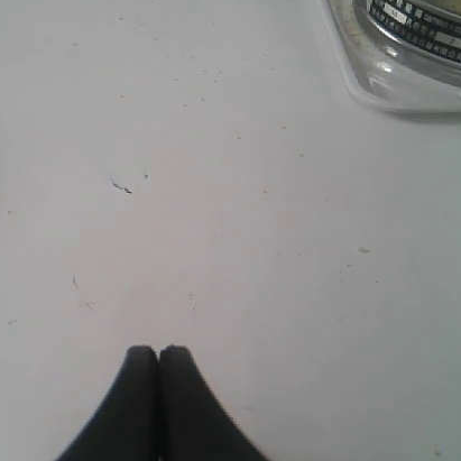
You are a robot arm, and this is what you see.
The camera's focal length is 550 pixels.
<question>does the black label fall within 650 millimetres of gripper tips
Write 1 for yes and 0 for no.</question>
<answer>1</answer>
